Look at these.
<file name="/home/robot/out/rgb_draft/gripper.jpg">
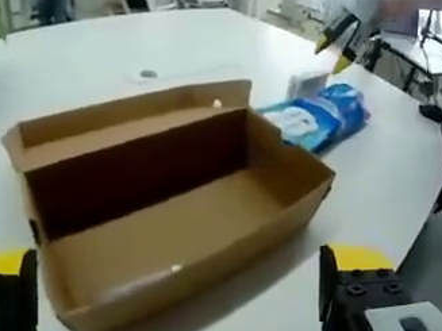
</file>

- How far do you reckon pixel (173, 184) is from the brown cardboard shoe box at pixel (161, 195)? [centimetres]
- They're about 2 centimeters apart.
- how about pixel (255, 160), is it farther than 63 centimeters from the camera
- No.
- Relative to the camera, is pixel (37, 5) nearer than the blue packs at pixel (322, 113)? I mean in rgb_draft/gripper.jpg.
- No.
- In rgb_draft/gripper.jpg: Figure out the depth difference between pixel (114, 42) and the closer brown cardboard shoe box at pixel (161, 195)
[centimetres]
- It's 38 centimeters deeper.
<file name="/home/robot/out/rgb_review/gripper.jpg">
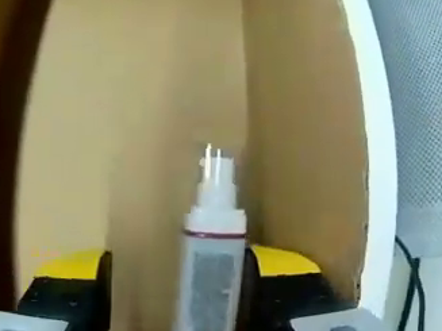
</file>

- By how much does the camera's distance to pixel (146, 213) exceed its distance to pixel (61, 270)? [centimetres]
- Estimated 6 centimeters.
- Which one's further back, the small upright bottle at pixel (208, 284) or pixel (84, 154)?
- Pixel (84, 154) is more distant.
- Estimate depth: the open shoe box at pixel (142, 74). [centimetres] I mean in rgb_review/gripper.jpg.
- Approximately 14 centimeters.
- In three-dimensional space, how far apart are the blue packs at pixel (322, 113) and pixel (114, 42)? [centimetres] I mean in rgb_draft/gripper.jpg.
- Just about 61 centimeters.
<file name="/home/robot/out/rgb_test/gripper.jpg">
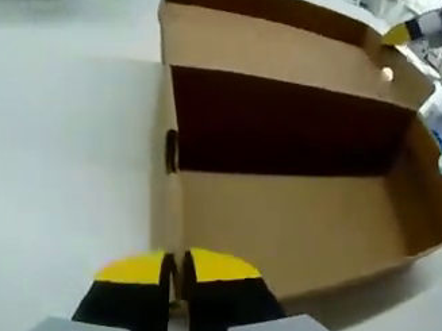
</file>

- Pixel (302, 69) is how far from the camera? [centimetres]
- About 25 centimeters.
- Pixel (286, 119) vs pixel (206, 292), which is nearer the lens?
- Pretty sure it's pixel (206, 292).
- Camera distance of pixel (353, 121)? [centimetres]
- Estimated at 25 centimeters.
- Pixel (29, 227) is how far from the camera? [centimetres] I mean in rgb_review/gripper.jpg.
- 12 centimeters, roughly.
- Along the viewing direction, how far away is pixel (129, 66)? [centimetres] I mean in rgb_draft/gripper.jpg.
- About 62 centimeters.
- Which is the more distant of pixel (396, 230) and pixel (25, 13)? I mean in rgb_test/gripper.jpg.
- Pixel (25, 13) is farther.
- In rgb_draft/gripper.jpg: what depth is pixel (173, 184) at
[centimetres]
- Its depth is about 36 centimeters.
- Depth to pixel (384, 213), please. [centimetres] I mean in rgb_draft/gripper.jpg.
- About 38 centimeters.
